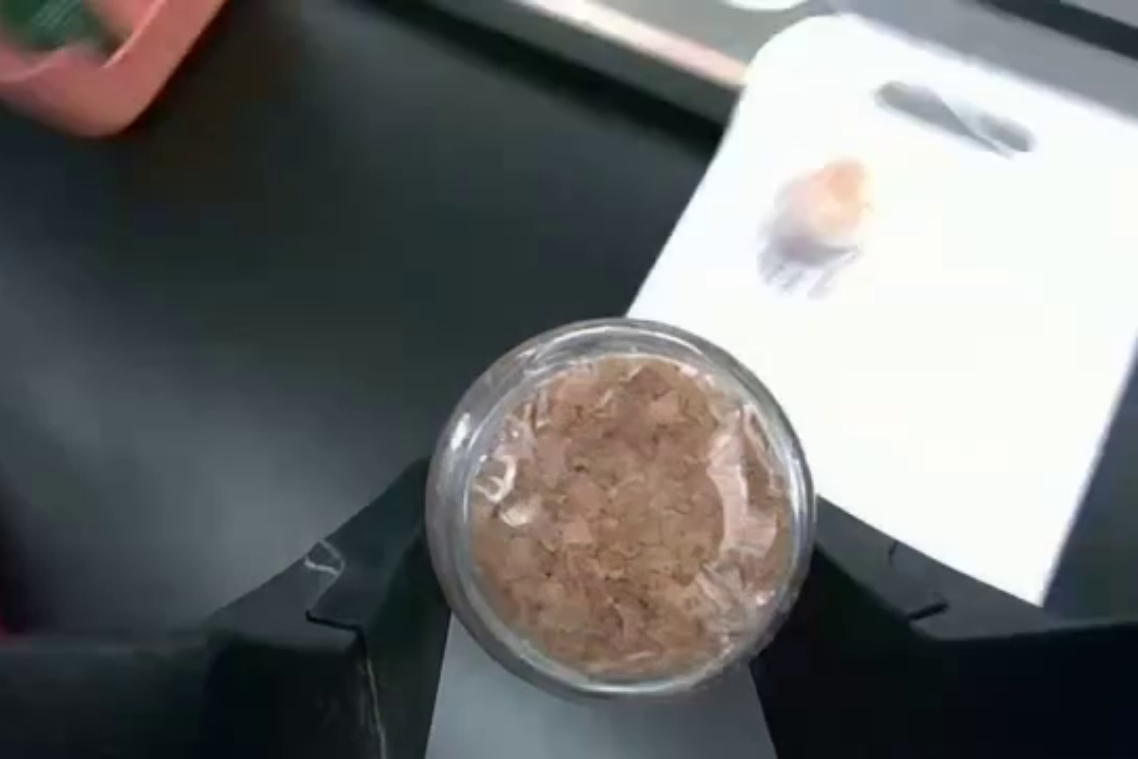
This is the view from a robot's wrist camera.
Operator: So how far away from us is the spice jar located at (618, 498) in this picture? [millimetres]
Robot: 70 mm.
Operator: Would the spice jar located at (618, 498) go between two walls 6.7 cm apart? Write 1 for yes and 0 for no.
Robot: 1
